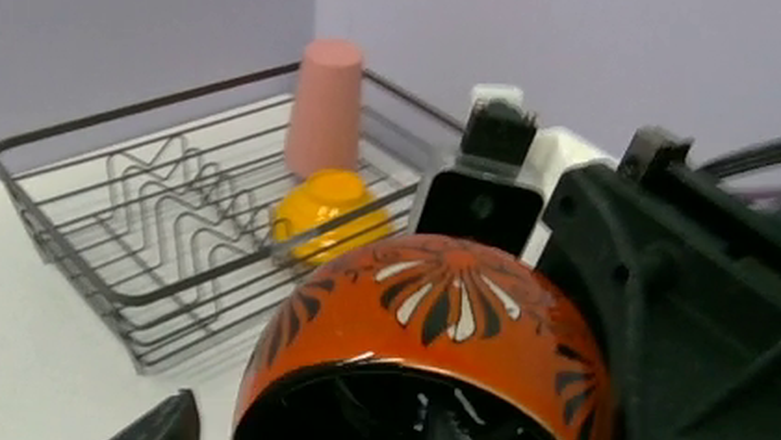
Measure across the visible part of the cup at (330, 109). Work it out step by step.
Physical span ≈ 7.1 cm
Opposite edges: (292, 108), (360, 111)
Apparent span = √((360 - 292)² + (111 - 108)²) = 68 px
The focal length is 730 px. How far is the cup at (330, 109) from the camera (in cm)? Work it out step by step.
Distance = focal length · physical span / apparent span = 730 · 7.1 / 68 = 76.2 cm
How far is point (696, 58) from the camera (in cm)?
62.3
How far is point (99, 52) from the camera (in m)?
0.780
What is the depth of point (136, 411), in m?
0.571
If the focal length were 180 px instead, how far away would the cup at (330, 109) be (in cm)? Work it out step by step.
Distance = focal length · physical span / apparent span = 180 · 7.1 / 68 = 18.8 cm
